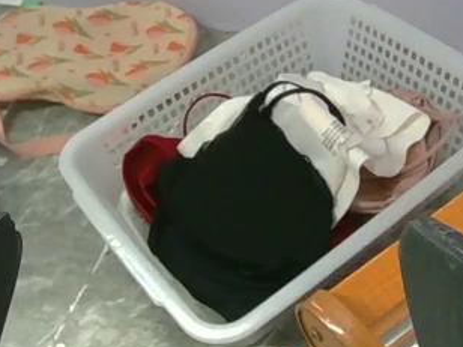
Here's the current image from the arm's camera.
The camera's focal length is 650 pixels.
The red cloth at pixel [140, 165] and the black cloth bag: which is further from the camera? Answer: The red cloth.
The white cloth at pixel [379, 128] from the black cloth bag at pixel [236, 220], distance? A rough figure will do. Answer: Somewhere around 18cm.
